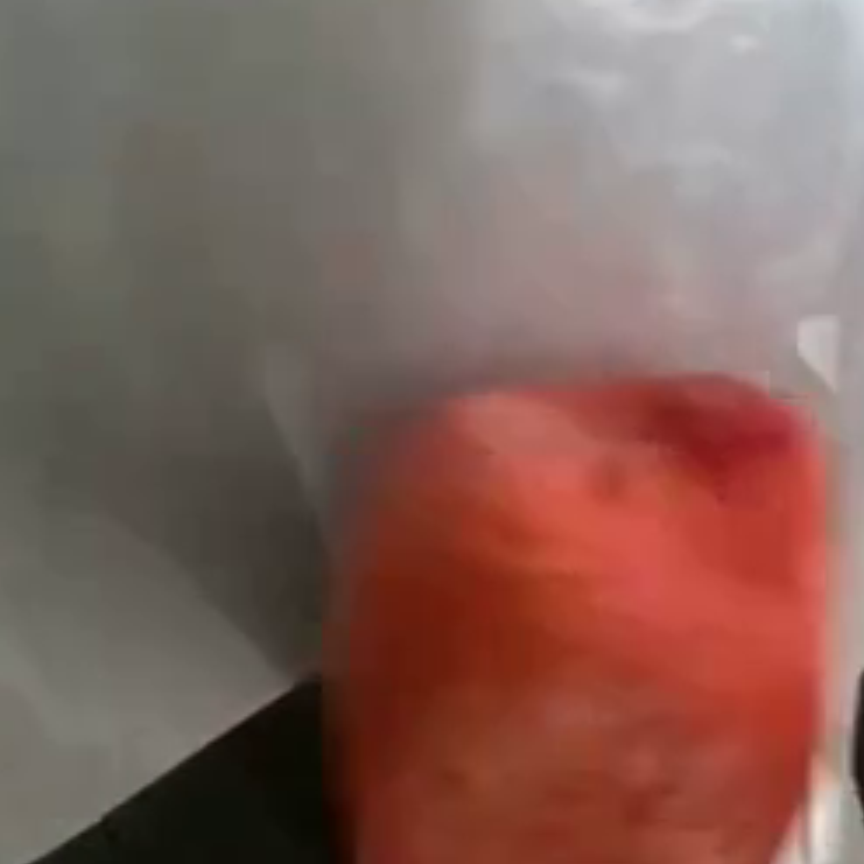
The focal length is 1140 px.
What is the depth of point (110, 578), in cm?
9.3
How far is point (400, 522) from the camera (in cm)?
8.5
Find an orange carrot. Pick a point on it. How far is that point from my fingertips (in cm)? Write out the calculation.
Where the fingertips would meet: pixel (603, 723), depth ≈ 10.9 cm
Orange carrot: pixel (575, 767), depth ≈ 8.3 cm
Ahead = object depth − fingertip depth = 8.3 − 10.9 = -2.6 cm
Right of the fingertips ≈ -0.5 cm
Down from the fingertips ≈ -0.1 cm
Total distance = √(ahead² + right² + down²) = √((-2.6)² + (-0.5)² + (-0.1)²) = 2.6 cm
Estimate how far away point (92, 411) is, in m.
0.086
